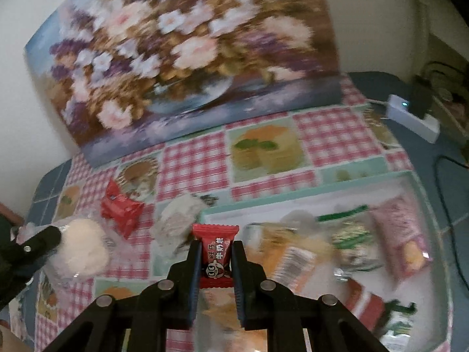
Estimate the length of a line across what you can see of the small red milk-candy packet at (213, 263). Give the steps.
Real size: about 3.7 cm
Endpoints: (212, 287), (216, 224)
Apparent size = sqrt((216 - 212)^2 + (287 - 224)^2) = 63 px
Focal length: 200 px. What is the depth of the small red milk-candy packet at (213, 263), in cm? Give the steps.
Distance = focal length * real size / apparent size = 200 * 3.7 / 63 = 11.7 cm
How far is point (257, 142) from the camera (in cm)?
31.5
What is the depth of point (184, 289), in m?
0.073
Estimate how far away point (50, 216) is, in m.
0.444
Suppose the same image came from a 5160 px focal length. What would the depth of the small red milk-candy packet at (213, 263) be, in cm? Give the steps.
Distance = focal length * real size / apparent size = 5160 * 3.7 / 63 = 303.0 cm
